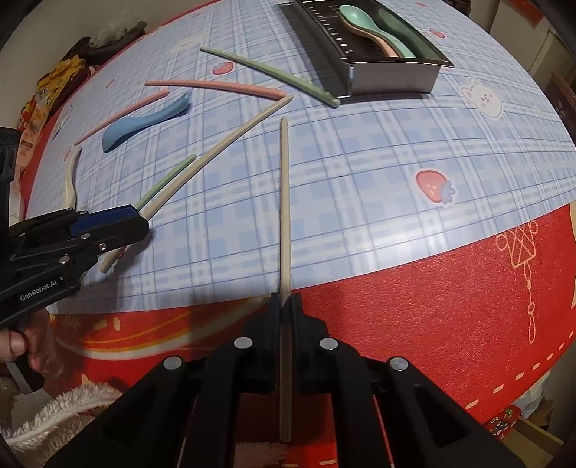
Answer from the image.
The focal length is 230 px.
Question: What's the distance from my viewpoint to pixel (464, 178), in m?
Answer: 0.126 m

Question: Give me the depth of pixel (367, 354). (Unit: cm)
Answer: 11.4 cm

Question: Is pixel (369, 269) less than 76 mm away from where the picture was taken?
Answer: nope

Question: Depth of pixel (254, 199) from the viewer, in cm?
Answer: 14.8 cm

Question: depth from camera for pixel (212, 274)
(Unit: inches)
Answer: 5.6 in

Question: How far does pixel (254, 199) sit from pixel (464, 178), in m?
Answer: 0.153 m

